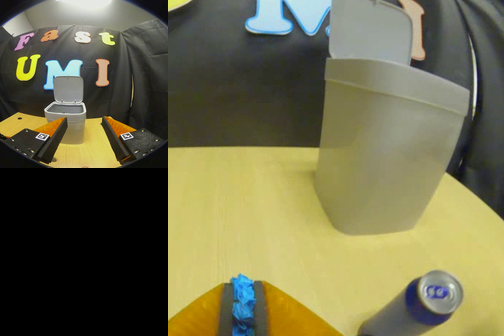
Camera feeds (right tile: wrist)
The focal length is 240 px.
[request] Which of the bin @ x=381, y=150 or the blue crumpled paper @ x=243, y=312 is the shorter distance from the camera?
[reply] blue crumpled paper
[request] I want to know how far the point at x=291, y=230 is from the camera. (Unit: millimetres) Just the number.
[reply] 366
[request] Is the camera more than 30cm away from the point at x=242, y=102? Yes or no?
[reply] Yes.
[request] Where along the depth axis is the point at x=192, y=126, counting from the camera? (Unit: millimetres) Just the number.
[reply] 577
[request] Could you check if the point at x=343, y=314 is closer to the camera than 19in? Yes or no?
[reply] Yes.
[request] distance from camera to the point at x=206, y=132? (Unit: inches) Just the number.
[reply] 23.9
